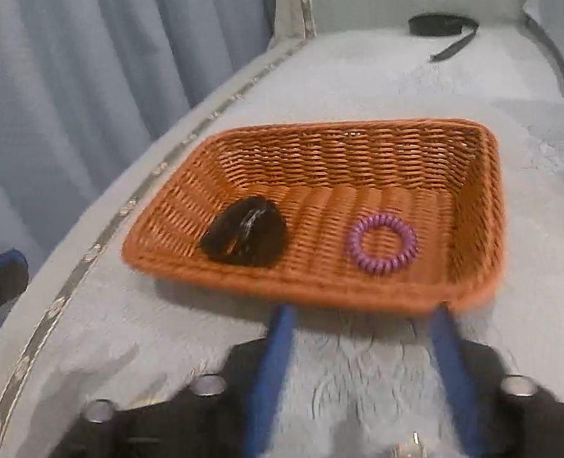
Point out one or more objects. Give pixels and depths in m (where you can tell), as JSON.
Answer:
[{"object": "black strap", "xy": [443, 30], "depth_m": 0.771}, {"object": "purple spiral hair tie", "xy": [382, 244]}, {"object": "orange wicker basket", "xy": [465, 203]}]

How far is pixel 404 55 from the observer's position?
67.2 centimetres

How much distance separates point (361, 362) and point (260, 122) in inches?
16.64

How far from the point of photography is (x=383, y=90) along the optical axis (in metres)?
0.543

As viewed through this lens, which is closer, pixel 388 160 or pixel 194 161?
pixel 388 160

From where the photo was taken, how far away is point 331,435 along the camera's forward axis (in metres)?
0.204

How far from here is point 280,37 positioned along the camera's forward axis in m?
1.062

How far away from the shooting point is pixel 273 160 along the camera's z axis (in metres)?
0.393

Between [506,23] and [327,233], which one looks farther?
[506,23]

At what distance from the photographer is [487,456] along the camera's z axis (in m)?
0.056

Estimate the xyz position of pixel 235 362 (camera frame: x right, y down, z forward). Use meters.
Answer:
(-0.013, 0.034, 0.094)

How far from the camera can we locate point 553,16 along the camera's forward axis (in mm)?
563

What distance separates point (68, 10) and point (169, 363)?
635 millimetres

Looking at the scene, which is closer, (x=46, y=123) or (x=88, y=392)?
(x=88, y=392)

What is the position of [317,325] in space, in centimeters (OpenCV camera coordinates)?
(2.4, 6.9, 26.7)

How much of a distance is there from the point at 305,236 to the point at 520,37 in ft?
2.542

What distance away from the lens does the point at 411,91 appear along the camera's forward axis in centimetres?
52.0

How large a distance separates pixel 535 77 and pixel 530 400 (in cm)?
64.2
